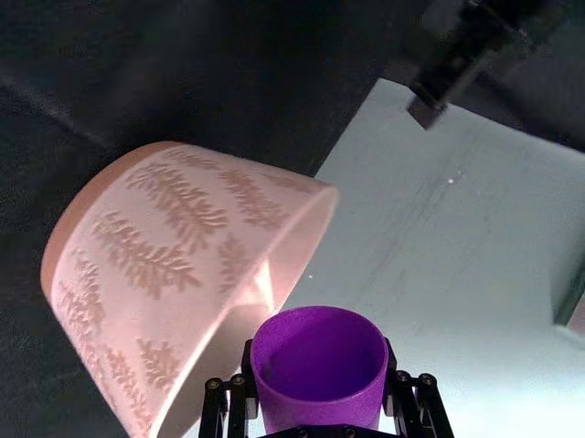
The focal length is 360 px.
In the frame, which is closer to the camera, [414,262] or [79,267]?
[79,267]

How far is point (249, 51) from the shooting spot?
0.630 ft

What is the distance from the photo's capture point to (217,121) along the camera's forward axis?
20.1 cm

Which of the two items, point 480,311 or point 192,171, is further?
point 480,311

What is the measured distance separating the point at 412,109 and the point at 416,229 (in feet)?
1.862

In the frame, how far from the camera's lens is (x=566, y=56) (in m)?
0.621

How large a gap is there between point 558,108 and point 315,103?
0.578 m

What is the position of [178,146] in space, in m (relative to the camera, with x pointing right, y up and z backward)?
(-0.049, 0.032, -0.157)

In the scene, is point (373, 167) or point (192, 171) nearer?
point (192, 171)

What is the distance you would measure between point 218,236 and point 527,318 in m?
0.761

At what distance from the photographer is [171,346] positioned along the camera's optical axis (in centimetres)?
10.4

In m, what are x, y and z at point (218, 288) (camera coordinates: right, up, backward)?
(-0.021, -0.020, -0.104)

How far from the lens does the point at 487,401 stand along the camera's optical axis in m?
0.661

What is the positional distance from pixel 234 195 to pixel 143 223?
1.26 inches

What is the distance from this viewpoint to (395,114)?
0.787m

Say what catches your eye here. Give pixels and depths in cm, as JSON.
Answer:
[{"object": "cup", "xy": [320, 365], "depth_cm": 16.3}]

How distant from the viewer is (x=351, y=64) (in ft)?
1.141

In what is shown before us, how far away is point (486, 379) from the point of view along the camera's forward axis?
0.667 m
